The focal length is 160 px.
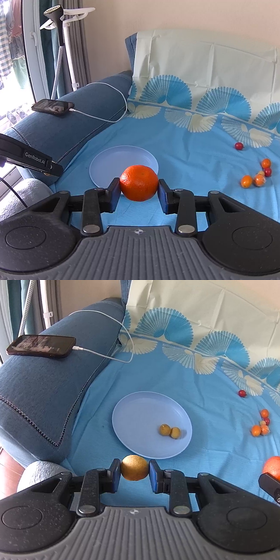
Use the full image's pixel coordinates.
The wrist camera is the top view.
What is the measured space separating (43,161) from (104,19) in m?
1.105

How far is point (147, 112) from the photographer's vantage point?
781 millimetres

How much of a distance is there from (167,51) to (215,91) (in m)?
0.299

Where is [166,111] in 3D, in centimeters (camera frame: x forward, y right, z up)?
(77.4, 12.8, 13.8)

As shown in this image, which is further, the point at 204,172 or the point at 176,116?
the point at 176,116

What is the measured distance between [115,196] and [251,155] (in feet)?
1.885

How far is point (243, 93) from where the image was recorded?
0.615 m

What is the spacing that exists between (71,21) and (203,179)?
0.988 meters

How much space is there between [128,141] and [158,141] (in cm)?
10.9

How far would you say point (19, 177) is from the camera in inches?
38.01

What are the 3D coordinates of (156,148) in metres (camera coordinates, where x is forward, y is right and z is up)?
(0.556, 0.055, -0.028)

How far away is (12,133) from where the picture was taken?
14.24 inches

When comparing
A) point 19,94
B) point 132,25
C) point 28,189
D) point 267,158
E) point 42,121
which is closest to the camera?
point 28,189

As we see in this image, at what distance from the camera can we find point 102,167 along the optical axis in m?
0.468

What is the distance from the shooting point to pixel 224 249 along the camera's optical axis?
0.134 feet

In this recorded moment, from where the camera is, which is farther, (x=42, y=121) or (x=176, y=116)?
(x=176, y=116)

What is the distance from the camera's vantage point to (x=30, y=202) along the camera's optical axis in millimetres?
276

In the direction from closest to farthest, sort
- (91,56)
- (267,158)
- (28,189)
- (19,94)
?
(28,189), (267,158), (91,56), (19,94)

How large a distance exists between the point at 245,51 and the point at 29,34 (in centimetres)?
134.4

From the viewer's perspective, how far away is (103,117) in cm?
63.1

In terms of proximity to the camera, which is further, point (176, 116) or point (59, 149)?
point (176, 116)

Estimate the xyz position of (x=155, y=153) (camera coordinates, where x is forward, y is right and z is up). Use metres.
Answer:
(0.536, 0.050, -0.045)

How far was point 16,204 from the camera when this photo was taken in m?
0.250
